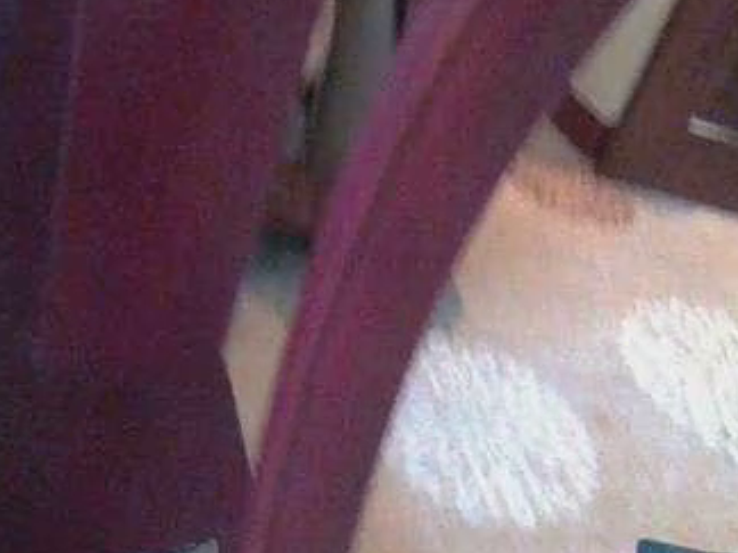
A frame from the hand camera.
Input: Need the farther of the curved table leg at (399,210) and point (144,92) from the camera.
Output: Point (144,92).
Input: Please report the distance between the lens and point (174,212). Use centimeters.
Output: Its depth is about 80.5 centimeters.
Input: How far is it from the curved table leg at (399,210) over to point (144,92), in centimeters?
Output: 38.5 centimeters
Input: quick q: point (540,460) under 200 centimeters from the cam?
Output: Yes.
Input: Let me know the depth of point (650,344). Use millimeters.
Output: I'd estimate 1417 millimeters.
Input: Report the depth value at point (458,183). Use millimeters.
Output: The camera is 422 millimeters from point (458,183).
